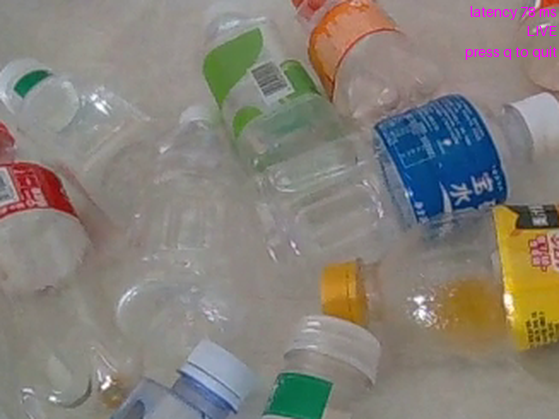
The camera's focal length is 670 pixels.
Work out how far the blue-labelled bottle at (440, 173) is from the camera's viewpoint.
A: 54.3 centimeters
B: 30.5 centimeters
B
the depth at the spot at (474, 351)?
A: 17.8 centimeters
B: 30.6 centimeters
B
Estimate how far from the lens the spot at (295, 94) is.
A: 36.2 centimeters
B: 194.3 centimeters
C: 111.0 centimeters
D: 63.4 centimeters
A
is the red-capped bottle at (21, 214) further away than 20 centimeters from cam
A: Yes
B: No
A
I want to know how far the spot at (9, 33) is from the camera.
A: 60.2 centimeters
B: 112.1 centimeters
A
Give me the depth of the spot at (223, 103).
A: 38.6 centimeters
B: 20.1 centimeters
A
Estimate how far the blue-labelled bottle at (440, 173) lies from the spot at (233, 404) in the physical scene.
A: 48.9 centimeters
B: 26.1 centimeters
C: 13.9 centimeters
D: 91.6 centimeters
C
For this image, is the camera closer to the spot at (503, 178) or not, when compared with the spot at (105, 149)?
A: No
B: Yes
B
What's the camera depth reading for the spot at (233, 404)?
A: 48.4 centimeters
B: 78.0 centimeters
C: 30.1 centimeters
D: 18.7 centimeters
C
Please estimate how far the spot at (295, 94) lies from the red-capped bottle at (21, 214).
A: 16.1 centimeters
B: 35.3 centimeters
A
